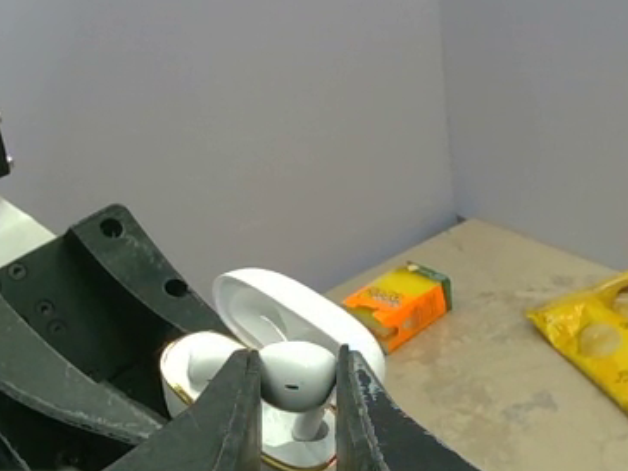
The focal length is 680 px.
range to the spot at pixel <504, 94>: 0.91 metres
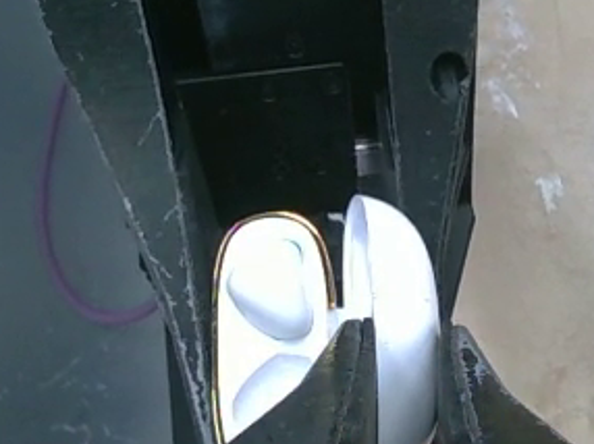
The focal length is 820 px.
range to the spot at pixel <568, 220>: 0.41 metres
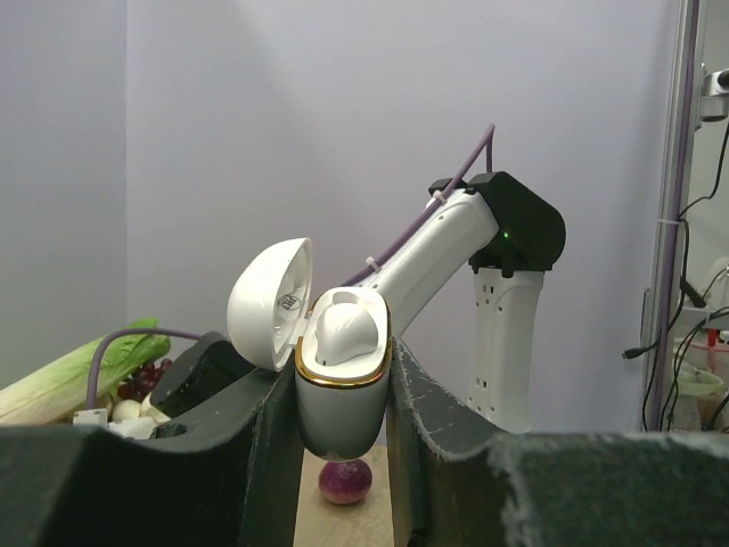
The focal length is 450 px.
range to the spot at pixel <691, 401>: 0.74 metres
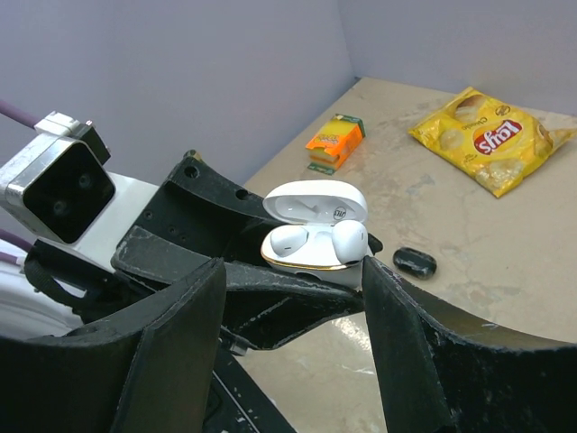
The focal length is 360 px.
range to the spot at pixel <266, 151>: 0.88 metres
